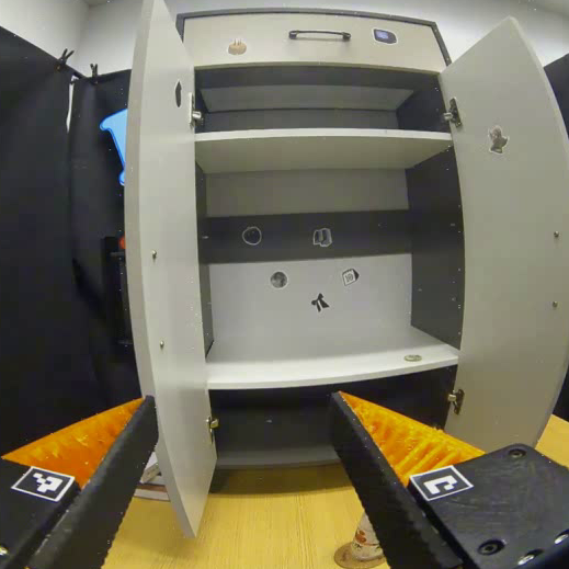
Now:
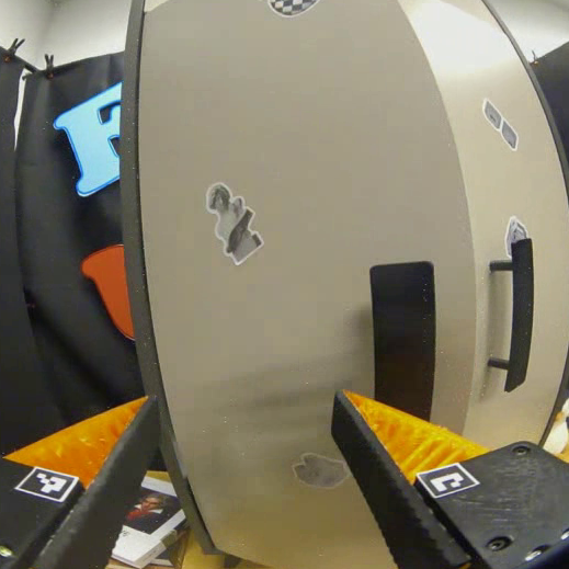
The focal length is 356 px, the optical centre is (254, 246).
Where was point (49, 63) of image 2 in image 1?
[95, 71]
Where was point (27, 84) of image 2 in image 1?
[75, 89]
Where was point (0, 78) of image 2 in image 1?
[53, 84]
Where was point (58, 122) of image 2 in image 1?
[104, 124]
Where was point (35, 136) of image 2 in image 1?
[84, 134]
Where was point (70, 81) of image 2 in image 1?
[114, 88]
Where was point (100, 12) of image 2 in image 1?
[135, 18]
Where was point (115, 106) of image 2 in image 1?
hidden
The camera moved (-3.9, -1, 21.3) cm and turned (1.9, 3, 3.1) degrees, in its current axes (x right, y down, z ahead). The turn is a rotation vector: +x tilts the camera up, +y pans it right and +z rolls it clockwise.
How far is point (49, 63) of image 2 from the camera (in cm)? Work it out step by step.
Same point in image 1: (95, 71)
Lens distortion: too large to triangulate
Estimated depth ≈ 80.2 cm
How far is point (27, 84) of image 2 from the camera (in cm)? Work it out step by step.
Same point in image 1: (75, 89)
Lens distortion: too large to triangulate
Estimated depth ≈ 77.2 cm
